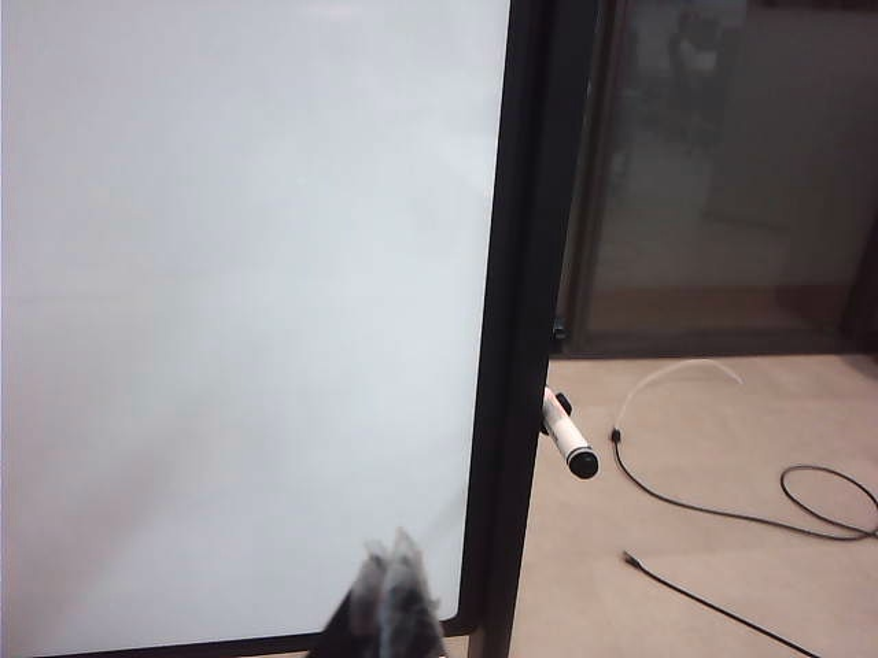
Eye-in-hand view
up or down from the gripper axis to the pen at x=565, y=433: down
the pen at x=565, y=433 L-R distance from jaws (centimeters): 6.9 to the right
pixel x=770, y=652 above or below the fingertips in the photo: below
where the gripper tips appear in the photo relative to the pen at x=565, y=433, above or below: below
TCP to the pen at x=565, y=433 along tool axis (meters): 0.196
